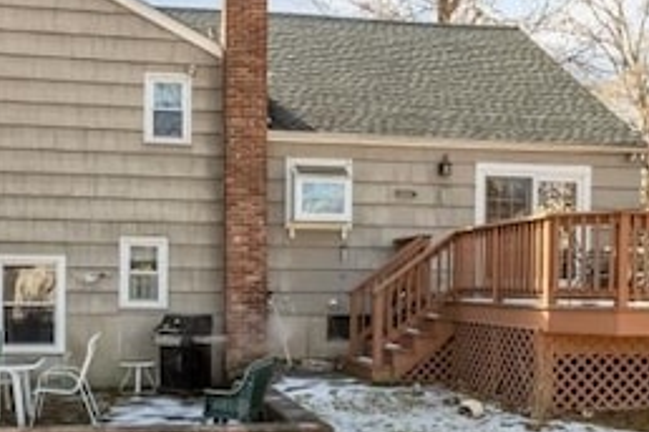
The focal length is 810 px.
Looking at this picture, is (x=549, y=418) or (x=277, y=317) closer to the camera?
(x=549, y=418)

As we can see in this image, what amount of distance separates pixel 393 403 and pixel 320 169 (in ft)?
12.5

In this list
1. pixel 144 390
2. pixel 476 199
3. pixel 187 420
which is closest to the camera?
pixel 187 420

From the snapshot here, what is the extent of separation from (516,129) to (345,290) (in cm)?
358

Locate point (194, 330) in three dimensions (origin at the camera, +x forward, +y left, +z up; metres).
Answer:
(10.61, 1.76, -1.55)

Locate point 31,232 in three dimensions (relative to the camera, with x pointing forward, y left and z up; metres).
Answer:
(10.33, 3.88, -0.22)

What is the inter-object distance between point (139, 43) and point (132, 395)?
184 inches

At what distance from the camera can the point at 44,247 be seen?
10.4 metres

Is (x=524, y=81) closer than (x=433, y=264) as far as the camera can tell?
No

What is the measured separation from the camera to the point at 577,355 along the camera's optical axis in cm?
870

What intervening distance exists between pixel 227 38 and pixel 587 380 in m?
6.13

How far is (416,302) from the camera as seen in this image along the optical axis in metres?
10.7

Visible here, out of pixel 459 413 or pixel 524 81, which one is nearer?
pixel 459 413

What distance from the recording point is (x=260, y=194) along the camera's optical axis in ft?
35.4

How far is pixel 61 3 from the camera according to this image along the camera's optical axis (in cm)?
1060

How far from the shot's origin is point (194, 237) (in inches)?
429

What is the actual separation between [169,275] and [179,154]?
5.40 ft

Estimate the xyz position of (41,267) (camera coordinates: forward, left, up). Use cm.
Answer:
(1037, 377, -69)

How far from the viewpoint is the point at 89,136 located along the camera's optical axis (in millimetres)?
10608

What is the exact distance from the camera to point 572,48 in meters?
25.9

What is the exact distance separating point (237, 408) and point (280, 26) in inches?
349

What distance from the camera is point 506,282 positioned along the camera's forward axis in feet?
30.8

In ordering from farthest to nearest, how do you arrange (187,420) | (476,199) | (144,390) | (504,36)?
(504,36) → (476,199) → (144,390) → (187,420)
